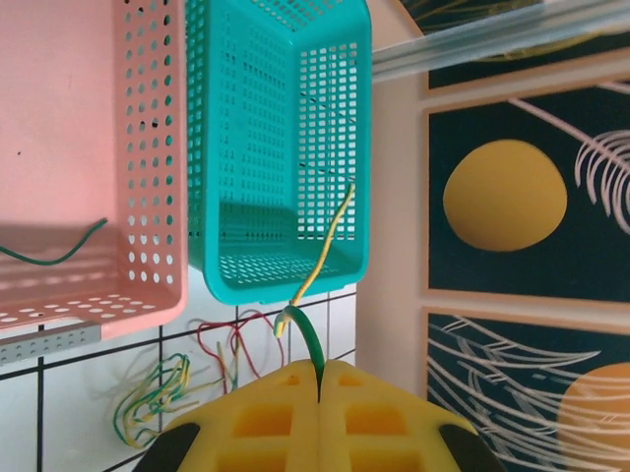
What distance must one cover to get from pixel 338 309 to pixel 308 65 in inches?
14.58

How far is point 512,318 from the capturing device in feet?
1.997

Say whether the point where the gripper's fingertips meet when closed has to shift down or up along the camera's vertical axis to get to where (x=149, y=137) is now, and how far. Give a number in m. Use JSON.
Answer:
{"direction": "up", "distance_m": 0.113}

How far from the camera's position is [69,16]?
11.51 inches

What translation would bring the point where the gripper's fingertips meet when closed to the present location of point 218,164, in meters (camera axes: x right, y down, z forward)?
(-0.071, -0.088, 0.191)

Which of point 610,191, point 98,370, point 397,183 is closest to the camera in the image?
point 98,370

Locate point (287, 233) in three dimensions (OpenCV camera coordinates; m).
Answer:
(-0.033, -0.006, 0.516)

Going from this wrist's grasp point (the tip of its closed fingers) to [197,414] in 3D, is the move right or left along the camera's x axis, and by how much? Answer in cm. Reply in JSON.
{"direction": "left", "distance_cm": 2.2}

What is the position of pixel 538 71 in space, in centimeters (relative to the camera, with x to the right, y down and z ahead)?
(34.5, -25.5, 58.9)

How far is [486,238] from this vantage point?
631 mm

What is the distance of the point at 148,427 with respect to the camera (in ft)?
1.163

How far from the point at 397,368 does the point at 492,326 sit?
18.6 cm

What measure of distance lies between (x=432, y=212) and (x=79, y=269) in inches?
21.57

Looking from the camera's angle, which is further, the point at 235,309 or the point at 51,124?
the point at 235,309

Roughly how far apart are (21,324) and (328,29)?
0.458 m

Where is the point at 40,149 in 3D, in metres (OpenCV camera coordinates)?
(-0.196, -0.064, 0.278)

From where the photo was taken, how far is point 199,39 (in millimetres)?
292

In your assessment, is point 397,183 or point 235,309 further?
point 397,183

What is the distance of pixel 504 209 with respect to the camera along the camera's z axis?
616 mm

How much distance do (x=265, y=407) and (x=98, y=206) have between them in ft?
0.976

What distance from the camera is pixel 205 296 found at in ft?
1.343

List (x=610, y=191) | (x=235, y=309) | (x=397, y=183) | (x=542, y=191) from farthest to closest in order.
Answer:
(x=397, y=183), (x=542, y=191), (x=610, y=191), (x=235, y=309)

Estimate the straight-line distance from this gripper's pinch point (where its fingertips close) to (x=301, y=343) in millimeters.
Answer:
478

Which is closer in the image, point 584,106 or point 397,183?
point 584,106

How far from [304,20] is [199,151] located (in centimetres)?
30.1

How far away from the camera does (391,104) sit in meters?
0.720

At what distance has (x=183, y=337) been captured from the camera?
1.270 ft
